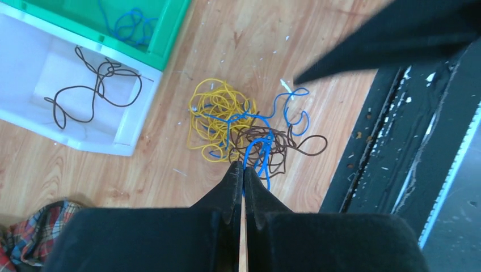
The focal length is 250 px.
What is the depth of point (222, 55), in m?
0.346
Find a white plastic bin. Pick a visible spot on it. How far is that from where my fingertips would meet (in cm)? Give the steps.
Where the fingertips would meet: pixel (243, 169), depth ≈ 14.9 cm
White plastic bin: pixel (42, 67), depth ≈ 34.1 cm
Ahead = object depth − fingertip depth = 34.1 − 14.9 = 19.2 cm
Right of the fingertips ≈ -28.4 cm
Down from the fingertips ≈ -11.8 cm
Total distance = √(ahead² + right² + down²) = √(19.2² + (-28.4)² + (-11.8)²) = 36.3 cm
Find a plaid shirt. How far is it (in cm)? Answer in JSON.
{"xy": [27, 240], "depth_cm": 32.5}
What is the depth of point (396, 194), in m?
0.359
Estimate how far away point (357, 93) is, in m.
0.351
